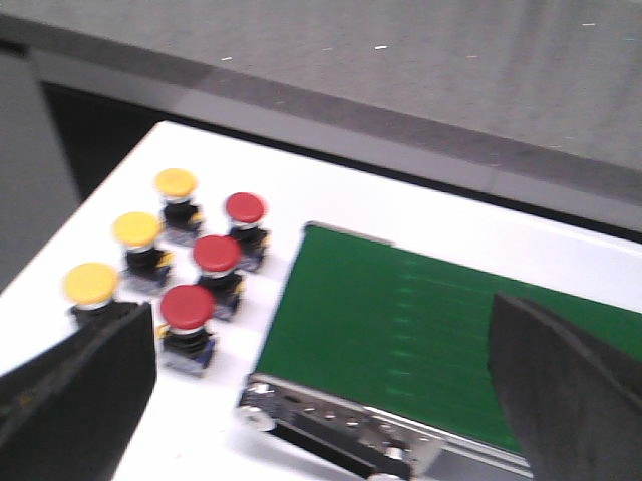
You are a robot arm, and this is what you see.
If someone looks at this photo as it is, which side, left or right, should they search for the red mushroom-cap button at [186, 305]?
(1) left
(2) right
(1) left
In a 1x2 grid whose cells are indexed by decreasing x, which cell contains the red mushroom-cap button at [186, 305], column 0 or column 1?
(1) column 1
(2) column 0
(1) column 1
